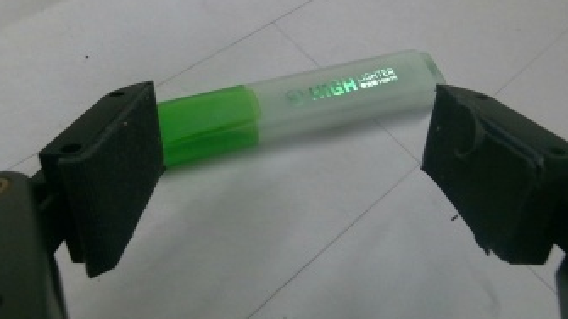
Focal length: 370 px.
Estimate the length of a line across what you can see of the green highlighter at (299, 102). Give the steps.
Physical size ~ 2.3 cm
Opposite edges: (293, 75), (306, 131)
Apparent size = sqrt((306 - 293)**2 + (131 - 75)**2) = 57 px
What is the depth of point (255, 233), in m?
0.13
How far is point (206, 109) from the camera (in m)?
0.13
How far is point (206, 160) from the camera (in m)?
0.14
